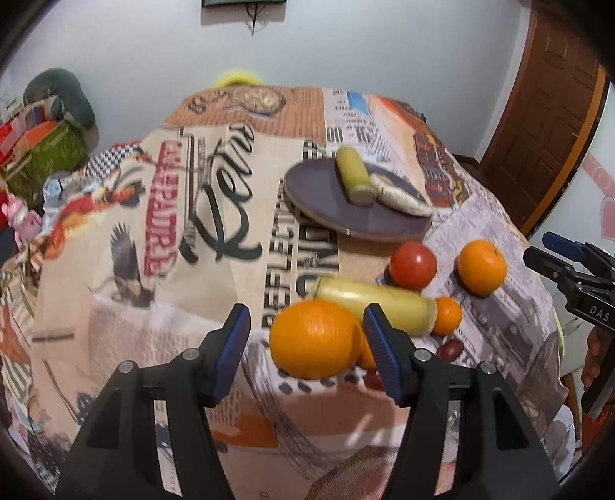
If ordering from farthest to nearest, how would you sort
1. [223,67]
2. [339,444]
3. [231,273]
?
[223,67], [231,273], [339,444]

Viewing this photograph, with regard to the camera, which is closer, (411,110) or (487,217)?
(487,217)

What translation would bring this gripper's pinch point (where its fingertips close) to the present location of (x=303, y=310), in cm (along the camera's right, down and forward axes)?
(-0.3, 0.4, 1.3)

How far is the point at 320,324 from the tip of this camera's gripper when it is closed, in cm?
1.5

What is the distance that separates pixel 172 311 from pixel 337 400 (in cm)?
14.5

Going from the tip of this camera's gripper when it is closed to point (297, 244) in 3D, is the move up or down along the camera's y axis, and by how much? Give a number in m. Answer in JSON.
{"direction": "up", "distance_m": 0.039}

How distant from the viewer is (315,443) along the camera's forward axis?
4.77 inches

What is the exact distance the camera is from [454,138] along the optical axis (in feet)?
5.116

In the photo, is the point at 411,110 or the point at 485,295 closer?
the point at 485,295

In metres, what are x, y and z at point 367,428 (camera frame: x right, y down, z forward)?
(0.043, 0.130, 0.130)

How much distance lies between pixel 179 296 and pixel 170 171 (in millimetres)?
200

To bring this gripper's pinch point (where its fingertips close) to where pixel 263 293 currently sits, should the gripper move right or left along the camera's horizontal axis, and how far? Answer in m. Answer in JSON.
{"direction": "left", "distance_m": 0.038}

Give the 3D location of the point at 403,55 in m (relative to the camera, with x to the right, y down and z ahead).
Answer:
(0.569, -1.154, 0.979)

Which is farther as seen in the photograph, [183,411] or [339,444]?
[339,444]

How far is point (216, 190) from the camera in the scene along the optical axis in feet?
0.850

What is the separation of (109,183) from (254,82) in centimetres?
109.4

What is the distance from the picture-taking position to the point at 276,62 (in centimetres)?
94.0

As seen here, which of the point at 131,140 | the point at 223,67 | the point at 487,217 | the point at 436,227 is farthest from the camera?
the point at 131,140

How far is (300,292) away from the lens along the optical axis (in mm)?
207

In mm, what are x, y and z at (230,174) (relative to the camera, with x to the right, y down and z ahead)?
(-101, -97, 288)

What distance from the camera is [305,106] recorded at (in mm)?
468

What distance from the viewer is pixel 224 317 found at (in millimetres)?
184

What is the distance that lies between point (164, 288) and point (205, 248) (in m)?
0.061

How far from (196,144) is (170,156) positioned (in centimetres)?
5.2

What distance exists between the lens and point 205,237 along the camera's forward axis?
0.223 metres

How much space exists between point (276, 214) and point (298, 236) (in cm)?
3.9

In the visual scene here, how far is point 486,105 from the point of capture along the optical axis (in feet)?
4.255
